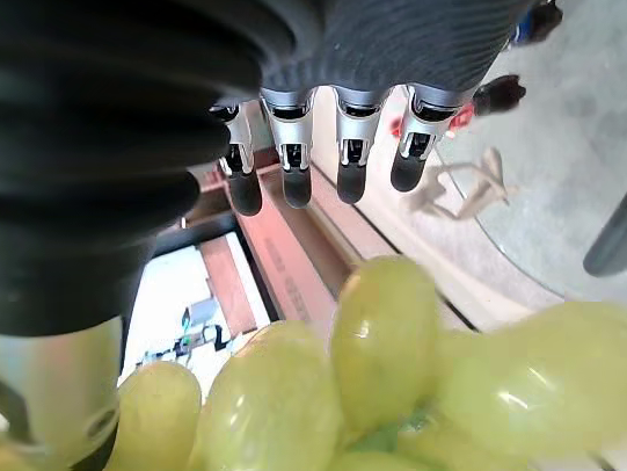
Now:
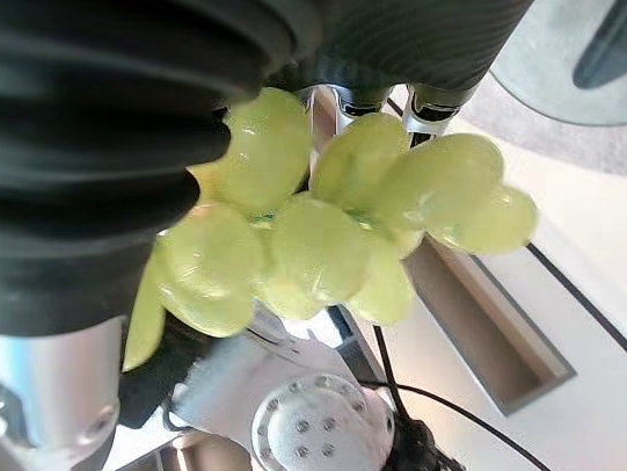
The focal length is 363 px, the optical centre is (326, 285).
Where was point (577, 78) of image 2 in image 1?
[591, 267]
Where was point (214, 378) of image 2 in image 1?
out of view
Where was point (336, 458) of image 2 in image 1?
out of view
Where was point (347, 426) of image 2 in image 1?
out of view
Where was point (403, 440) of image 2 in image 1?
out of view
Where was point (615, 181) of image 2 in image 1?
out of view
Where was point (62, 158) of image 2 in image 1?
on the gripper
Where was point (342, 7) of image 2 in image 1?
on the gripper
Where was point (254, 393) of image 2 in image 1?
out of view
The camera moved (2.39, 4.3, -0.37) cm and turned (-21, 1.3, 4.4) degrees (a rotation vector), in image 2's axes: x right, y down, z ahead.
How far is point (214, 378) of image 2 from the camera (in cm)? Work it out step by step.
Same point in image 1: out of view, so can't triangulate
Estimated depth ≈ 16.6 cm
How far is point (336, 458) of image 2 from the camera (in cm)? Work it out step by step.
Same point in image 1: out of view, so can't triangulate
Estimated depth ≈ 18.7 cm
